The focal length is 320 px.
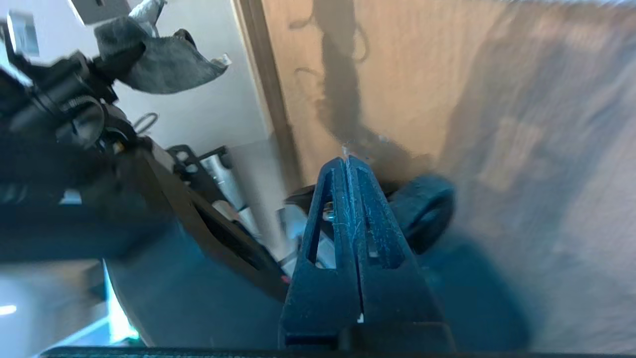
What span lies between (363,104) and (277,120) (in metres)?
0.401

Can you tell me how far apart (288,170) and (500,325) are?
78.7 cm

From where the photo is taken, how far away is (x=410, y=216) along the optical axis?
1.636ft

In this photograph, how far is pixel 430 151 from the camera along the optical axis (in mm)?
559

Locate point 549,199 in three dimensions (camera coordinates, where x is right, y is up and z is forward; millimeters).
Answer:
(300, -22, 414)

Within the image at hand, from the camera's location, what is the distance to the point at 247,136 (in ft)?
3.220

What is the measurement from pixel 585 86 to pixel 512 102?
0.078 m

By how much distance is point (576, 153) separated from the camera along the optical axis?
363mm

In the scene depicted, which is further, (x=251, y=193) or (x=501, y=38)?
(x=251, y=193)

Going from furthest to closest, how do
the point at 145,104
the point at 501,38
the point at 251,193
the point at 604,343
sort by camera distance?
the point at 251,193
the point at 145,104
the point at 604,343
the point at 501,38

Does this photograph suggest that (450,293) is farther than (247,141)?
No

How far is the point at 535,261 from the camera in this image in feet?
1.552

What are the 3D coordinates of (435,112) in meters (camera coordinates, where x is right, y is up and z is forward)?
(0.185, 0.112, 0.512)

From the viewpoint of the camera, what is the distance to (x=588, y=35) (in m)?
0.307

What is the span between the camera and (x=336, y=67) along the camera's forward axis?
2.247 feet

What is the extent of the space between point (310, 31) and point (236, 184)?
54.1cm

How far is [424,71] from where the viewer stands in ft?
1.614

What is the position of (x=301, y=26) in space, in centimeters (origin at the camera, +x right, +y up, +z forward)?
(-4.2, 35.3, 72.3)

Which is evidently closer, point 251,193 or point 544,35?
point 544,35

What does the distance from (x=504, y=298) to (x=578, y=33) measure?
39.7 centimetres

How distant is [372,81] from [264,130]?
48.0cm

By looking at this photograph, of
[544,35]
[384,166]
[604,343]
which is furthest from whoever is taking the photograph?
[384,166]

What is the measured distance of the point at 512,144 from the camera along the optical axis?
0.424 metres
